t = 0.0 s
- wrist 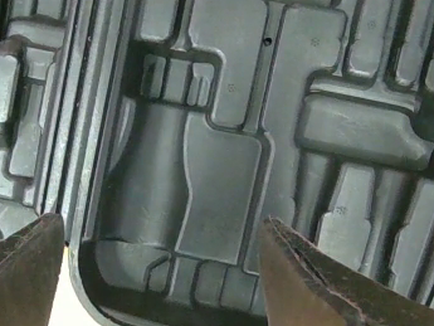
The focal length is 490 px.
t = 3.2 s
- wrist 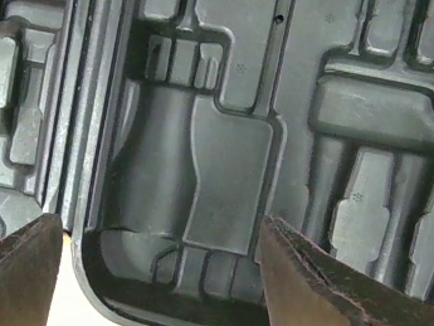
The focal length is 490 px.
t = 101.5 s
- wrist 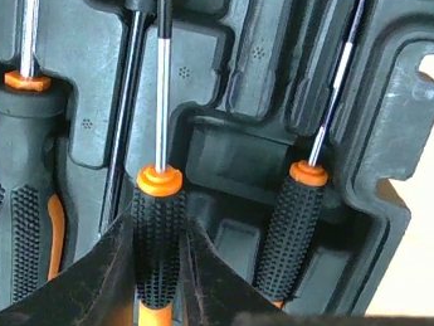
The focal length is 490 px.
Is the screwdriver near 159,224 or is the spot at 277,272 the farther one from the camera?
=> the spot at 277,272
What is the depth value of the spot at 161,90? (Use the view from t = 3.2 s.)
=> ~19.3 centimeters
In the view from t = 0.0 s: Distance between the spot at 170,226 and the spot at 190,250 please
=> ~1.3 centimeters
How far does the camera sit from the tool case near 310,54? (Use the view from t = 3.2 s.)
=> ~17.7 centimeters
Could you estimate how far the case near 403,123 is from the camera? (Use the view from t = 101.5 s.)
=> ~12.5 centimeters
